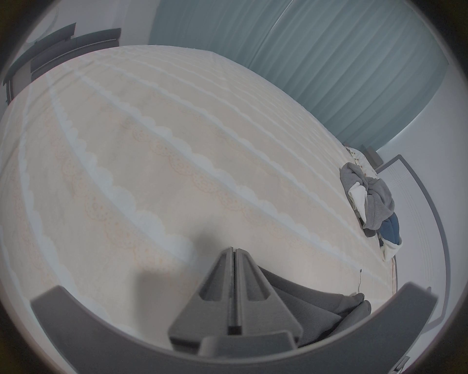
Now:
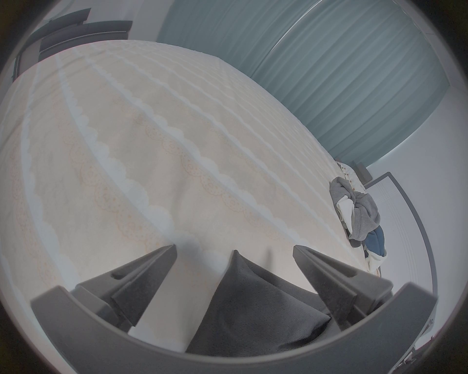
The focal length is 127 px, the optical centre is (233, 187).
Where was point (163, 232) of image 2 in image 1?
[152, 239]
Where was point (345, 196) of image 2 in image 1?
[357, 183]
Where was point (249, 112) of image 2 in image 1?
[247, 101]
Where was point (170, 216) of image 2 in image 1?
[159, 221]
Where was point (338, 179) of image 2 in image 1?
[348, 165]
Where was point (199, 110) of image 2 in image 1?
[190, 105]
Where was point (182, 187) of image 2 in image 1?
[171, 188]
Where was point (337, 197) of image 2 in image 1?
[348, 184]
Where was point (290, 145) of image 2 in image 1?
[294, 132]
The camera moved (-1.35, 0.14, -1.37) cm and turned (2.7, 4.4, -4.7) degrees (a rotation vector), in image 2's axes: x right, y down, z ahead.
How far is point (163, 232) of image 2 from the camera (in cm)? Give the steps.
Match in image 1: (152, 239)
Lens distortion: too large to triangulate
Estimated depth ~ 8.3 cm
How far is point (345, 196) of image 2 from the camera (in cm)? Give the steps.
Match in image 1: (357, 183)
Lens distortion: too large to triangulate
Estimated depth ~ 32.6 cm
